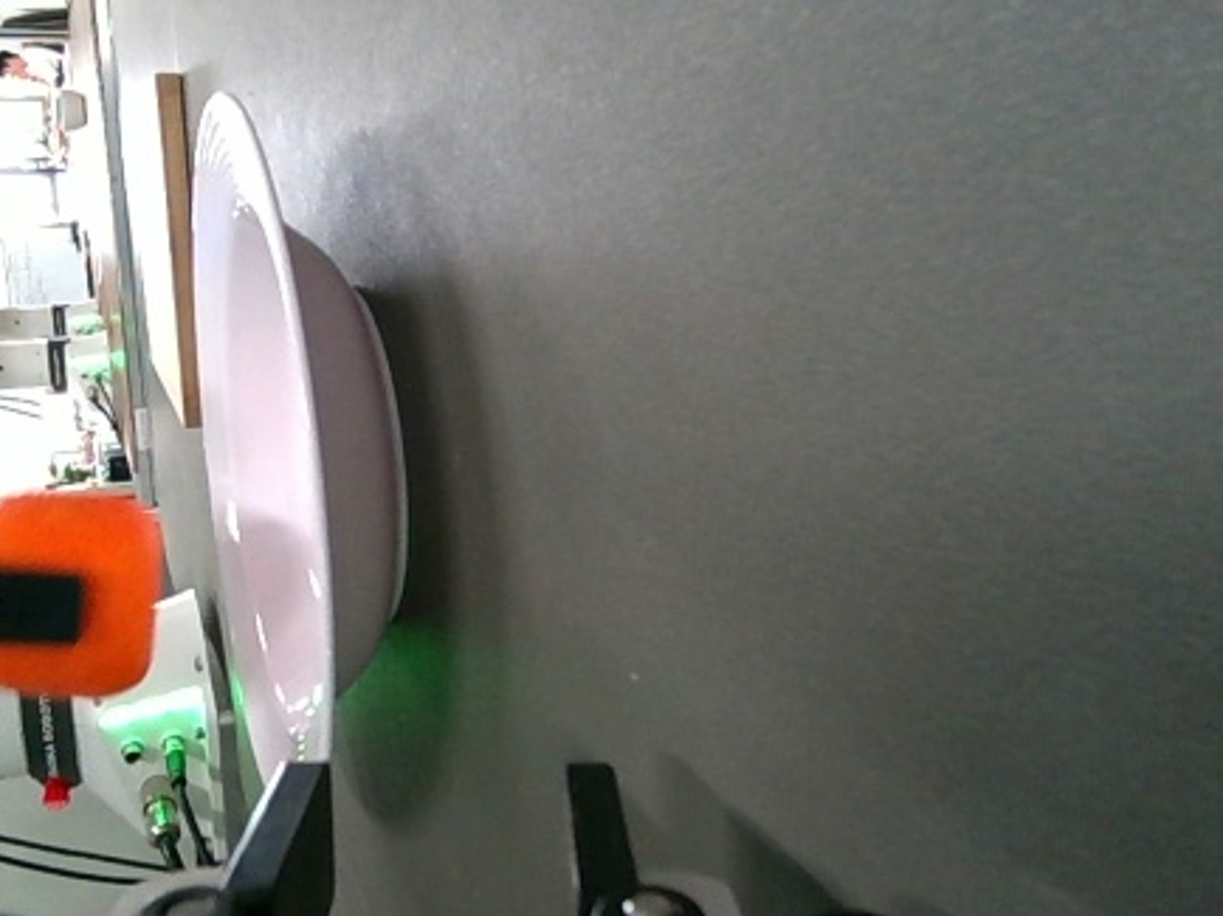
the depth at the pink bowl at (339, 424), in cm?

24.8 cm

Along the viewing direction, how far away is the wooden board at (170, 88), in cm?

69.7 cm

